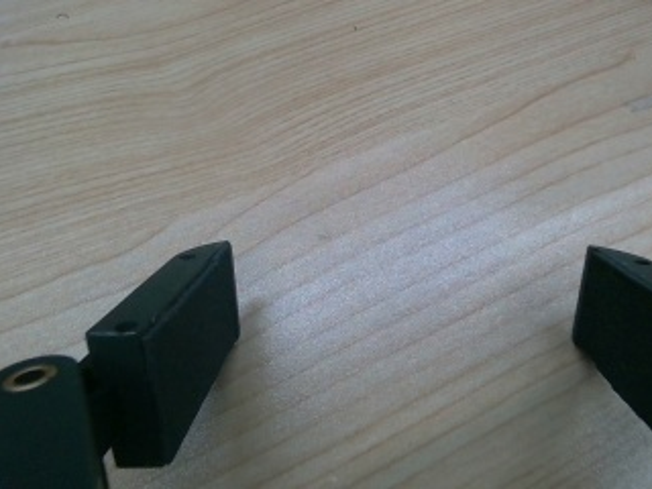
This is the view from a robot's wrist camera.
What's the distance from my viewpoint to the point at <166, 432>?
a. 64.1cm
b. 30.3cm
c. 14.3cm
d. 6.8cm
d
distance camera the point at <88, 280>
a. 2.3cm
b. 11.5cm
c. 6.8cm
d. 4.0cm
b
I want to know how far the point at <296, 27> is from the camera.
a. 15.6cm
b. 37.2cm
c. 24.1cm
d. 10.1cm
a
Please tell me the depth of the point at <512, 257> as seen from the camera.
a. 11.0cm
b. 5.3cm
a
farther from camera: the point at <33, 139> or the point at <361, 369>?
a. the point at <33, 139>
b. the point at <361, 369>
a
